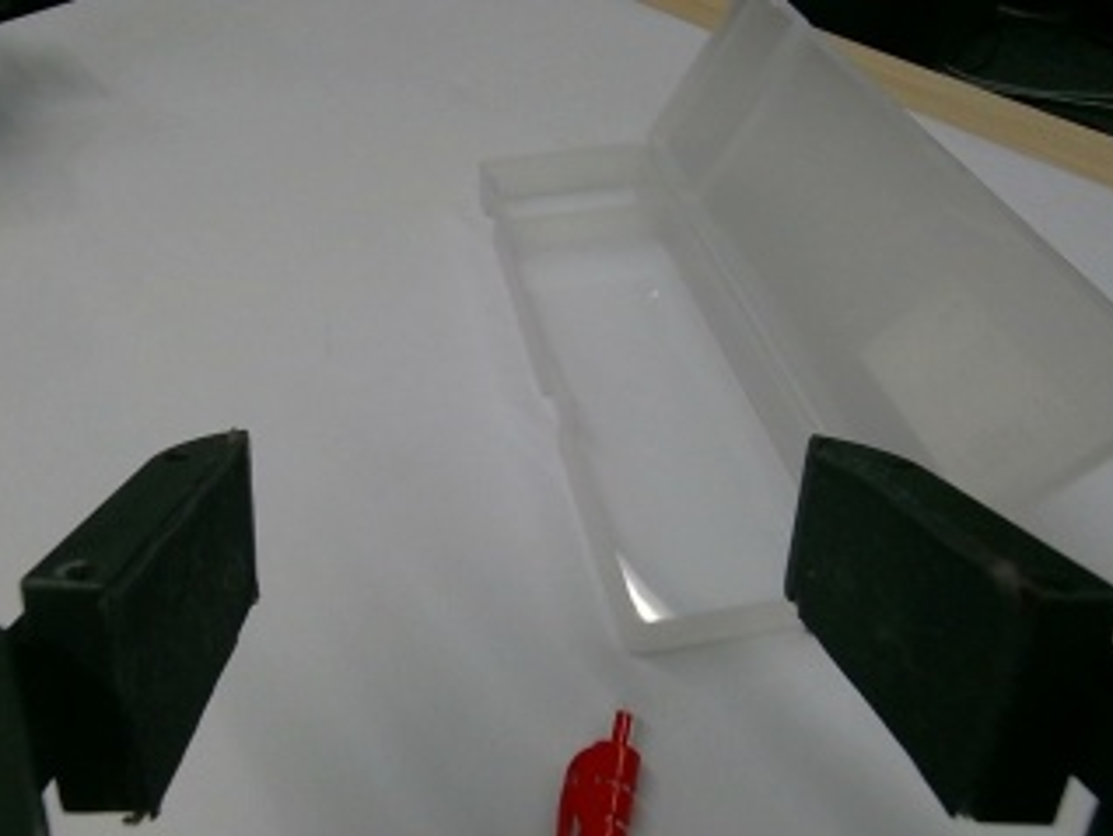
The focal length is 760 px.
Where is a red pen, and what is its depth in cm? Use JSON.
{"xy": [593, 778], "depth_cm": 17.4}
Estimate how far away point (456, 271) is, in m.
0.30
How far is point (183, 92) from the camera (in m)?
0.41
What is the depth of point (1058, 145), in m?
0.35
